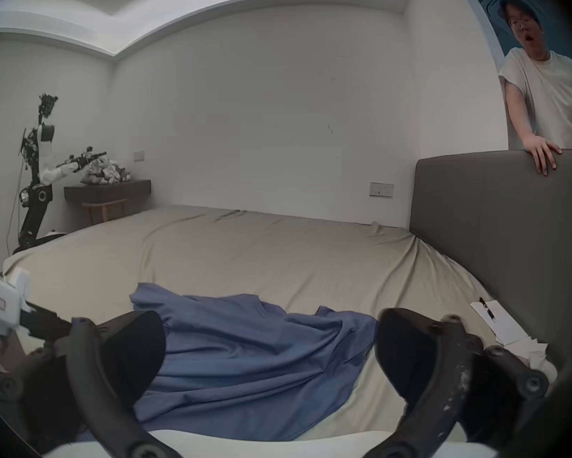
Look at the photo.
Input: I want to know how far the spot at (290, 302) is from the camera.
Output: Looks like 0.506 metres.
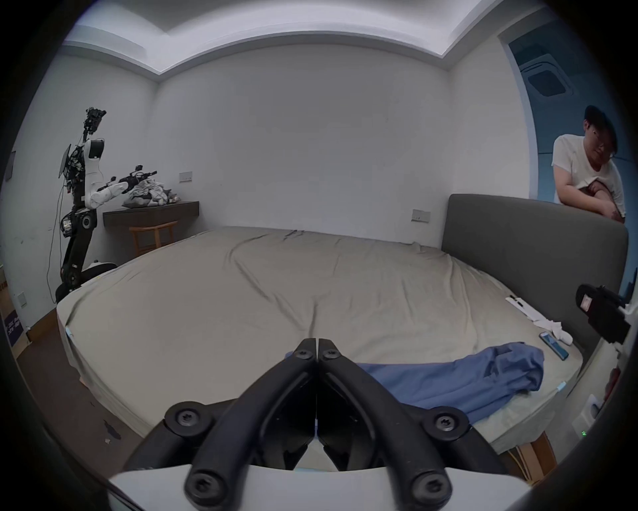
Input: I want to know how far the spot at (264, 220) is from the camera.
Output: Looks like 1.534 metres.
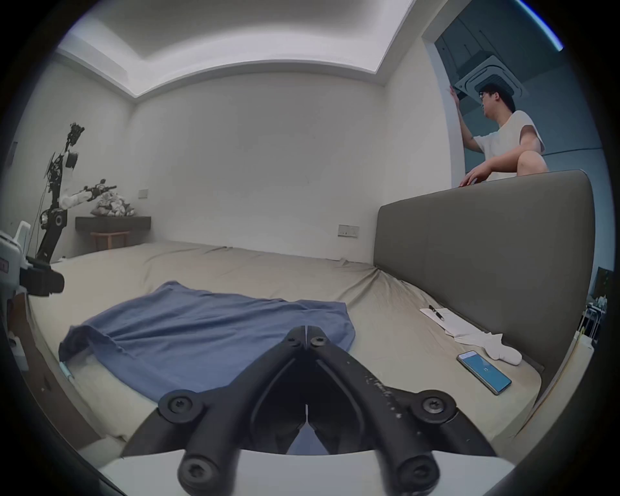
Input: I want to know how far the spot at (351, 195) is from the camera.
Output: Looks like 1.484 metres.
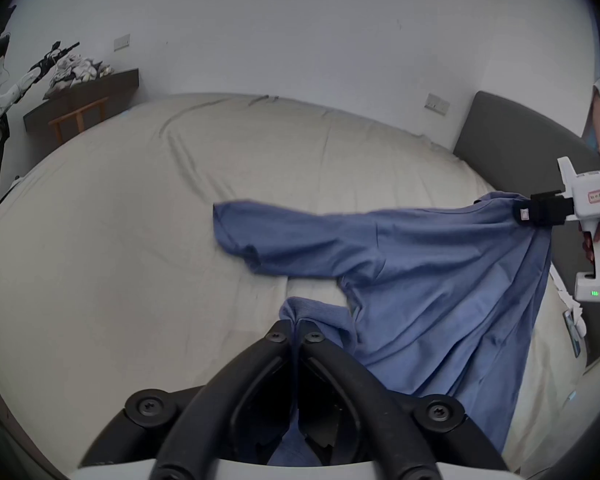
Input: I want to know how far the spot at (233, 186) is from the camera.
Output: Looks like 0.333 metres.
